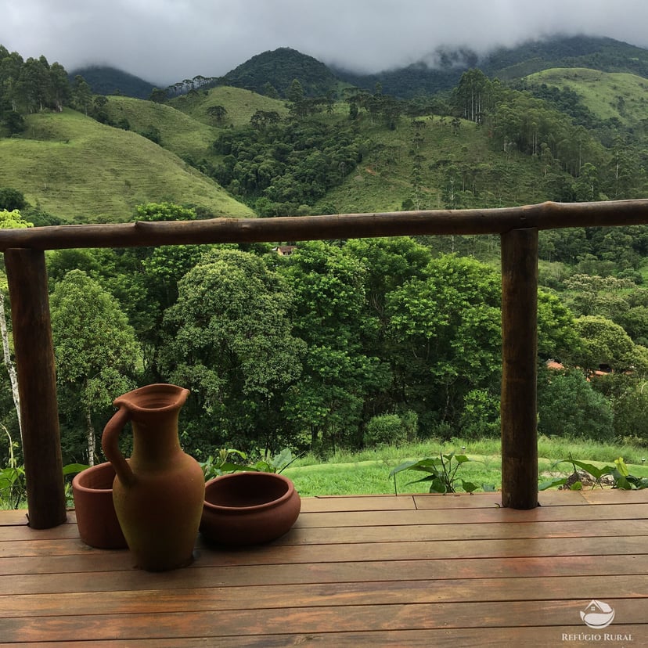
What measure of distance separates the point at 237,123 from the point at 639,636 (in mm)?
69527

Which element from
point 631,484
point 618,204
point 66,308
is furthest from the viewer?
point 66,308

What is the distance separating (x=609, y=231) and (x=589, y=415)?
24120 millimetres

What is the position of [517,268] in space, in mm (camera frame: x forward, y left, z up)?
(1598, -545, 155)

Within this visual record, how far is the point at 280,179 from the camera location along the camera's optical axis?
4809cm

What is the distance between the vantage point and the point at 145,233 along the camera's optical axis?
1.55m

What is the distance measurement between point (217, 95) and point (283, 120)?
54.8ft

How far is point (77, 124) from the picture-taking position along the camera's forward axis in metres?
49.3

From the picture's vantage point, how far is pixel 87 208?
3775 cm

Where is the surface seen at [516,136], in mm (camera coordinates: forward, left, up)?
(48656, -16532, 16063)

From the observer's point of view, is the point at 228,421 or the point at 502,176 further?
the point at 502,176

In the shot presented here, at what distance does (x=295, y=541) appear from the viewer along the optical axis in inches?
60.4

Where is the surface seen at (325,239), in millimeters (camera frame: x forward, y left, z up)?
(1596, -5, 239)

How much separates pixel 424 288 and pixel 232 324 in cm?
541

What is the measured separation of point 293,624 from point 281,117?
6555 cm

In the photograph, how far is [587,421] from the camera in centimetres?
1369

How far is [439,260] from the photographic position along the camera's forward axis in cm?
1692

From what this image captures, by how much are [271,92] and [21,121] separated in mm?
37831

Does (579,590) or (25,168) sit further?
(25,168)

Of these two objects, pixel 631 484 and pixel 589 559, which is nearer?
pixel 589 559

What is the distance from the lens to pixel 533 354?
1607mm

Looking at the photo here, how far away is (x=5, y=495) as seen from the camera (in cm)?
213

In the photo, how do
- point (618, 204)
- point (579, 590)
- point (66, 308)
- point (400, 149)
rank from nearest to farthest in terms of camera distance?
point (579, 590) < point (618, 204) < point (66, 308) < point (400, 149)
